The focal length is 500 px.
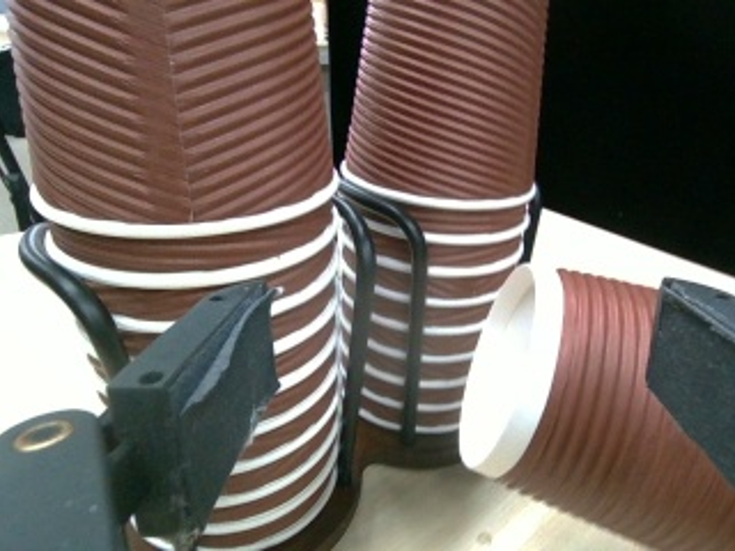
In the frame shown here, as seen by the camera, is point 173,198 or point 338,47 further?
point 338,47

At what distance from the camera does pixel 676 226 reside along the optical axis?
3.383 ft

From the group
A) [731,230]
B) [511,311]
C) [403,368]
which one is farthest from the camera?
[731,230]

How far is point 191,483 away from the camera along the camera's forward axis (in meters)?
0.072

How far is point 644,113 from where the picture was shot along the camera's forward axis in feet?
3.350

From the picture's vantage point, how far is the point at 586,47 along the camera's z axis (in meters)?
1.078

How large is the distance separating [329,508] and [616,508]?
123 millimetres

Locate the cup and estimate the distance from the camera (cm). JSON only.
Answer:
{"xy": [596, 402], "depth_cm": 11.6}

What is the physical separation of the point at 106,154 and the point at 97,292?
1.47 inches

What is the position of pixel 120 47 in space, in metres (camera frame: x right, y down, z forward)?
(-0.054, -0.051, 0.115)

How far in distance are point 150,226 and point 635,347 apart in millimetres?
124

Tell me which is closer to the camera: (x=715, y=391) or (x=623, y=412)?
(x=715, y=391)

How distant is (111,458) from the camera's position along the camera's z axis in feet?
0.211

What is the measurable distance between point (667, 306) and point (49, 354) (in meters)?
0.334

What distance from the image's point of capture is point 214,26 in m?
0.117

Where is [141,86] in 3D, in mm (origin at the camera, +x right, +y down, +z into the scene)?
(-51, -43, 117)

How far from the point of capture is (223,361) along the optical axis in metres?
0.081

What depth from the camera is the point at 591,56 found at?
1074 millimetres
